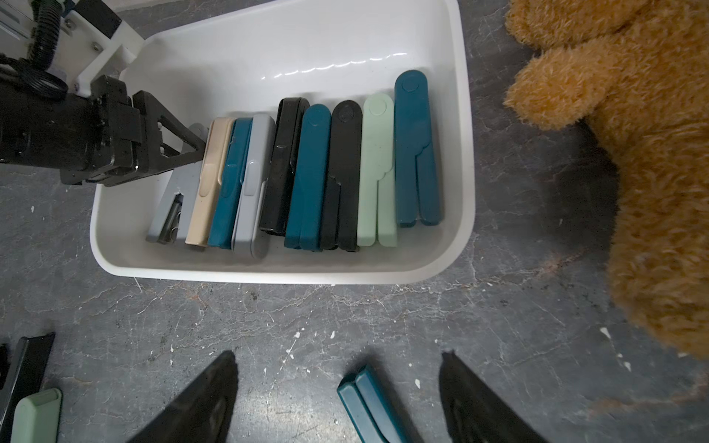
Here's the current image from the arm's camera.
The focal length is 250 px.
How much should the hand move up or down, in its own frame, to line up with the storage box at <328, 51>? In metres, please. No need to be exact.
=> up: 0.12 metres
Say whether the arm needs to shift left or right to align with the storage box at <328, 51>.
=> left
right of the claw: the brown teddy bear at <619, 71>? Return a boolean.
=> true
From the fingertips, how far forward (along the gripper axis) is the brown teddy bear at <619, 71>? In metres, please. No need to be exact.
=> 0.14 metres
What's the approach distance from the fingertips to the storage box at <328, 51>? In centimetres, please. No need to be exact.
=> 26 centimetres
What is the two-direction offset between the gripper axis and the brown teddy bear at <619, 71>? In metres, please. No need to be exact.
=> right: 0.19 metres, then up: 0.10 metres
